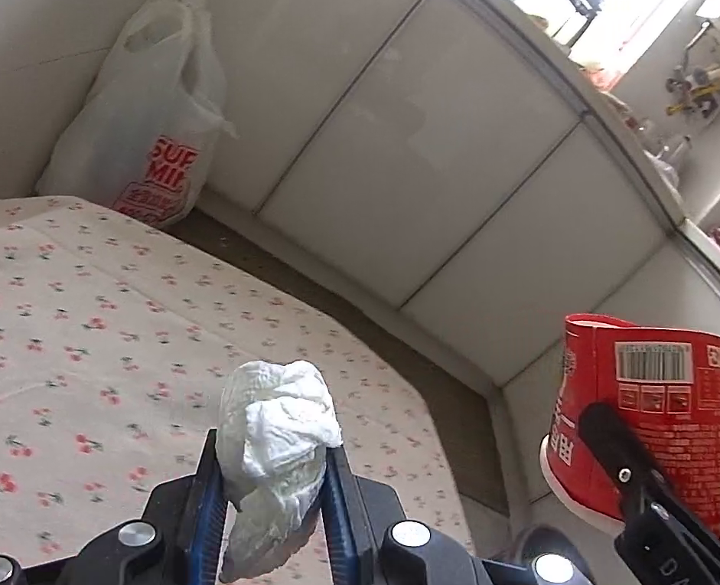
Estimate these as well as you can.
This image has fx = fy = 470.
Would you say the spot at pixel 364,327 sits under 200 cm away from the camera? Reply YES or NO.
YES
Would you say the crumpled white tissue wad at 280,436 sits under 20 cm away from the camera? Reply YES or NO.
YES
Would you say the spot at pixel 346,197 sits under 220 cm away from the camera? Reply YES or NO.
YES
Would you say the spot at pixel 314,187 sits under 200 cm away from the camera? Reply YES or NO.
YES
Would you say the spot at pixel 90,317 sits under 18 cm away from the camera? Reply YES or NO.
NO
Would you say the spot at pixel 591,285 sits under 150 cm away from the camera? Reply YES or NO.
YES
